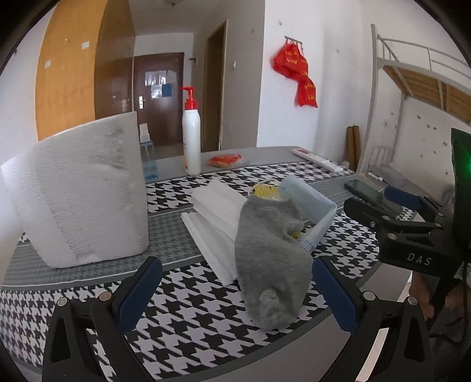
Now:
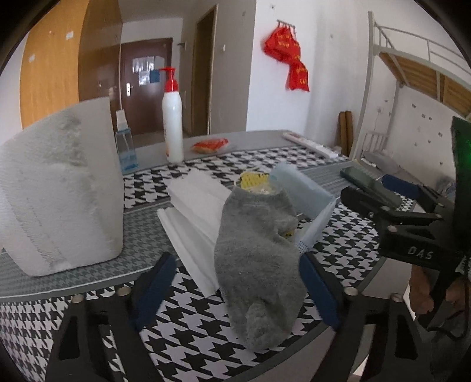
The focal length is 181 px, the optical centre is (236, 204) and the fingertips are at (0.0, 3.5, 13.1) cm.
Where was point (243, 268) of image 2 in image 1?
[258, 258]
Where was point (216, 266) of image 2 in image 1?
[236, 255]
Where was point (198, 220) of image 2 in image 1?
[219, 221]
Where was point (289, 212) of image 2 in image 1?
[296, 216]
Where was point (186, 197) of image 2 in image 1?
[209, 202]
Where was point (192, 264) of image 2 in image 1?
[213, 259]
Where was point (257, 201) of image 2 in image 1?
[269, 206]
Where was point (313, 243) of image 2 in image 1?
[316, 243]
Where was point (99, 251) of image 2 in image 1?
[128, 246]
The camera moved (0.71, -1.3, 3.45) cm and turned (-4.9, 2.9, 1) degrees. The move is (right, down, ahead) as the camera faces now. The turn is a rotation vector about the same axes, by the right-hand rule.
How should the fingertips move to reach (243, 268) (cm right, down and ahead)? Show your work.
Match in image 1: (258, 258)
Lens distortion: small
Corrected for the turn = (258, 258) rotated by (4.9, -2.9, -1) degrees = (249, 241)
Disparity in y = 241 - 268 = -27 px
Pixels from centre = 241 - 204 = 37 px
Depth = (focal length × move down - pixels from centre × move ahead) / disparity = (181 × (-1.3) - 37 × 3.45) / (-27) = (-235.3 - 127.65) / (-27) = -362.95 / (-27) = 13.4 cm
Right of the camera ≈ 0.5 cm
Down from the camera ≈ 5.0 cm
Offset = (right, down, depth) - fingertips = (0.5, 5.0, 13.4) - (0.0, 3.5, 13.1) = (0.5, 1.5, 0.3) cm
If I closed now, would that point be between the fingertips? maybe
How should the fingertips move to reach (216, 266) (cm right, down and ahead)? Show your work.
Match in image 1: (236, 255)
Lens distortion: small
Corrected for the turn = (236, 255) rotated by (4.9, -2.9, -1) degrees = (228, 239)
Disparity in y = 239 - 266 = -27 px
Pixels from centre = 239 - 204 = 35 px
Depth = (focal length × move down - pixels from centre × move ahead) / disparity = (181 × (-1.3) - 35 × 3.45) / (-27) = (-235.3 - 120.75) / (-27) = -356.05 / (-27) = 13.2 cm
Right of the camera ≈ -1.5 cm
Down from the camera ≈ 4.7 cm
Offset = (right, down, depth) - fingertips = (-1.5, 4.7, 13.2) - (0.0, 3.5, 13.1) = (-1.5, 1.2, 0.1) cm
If I closed now, would that point be between the fingertips? maybe
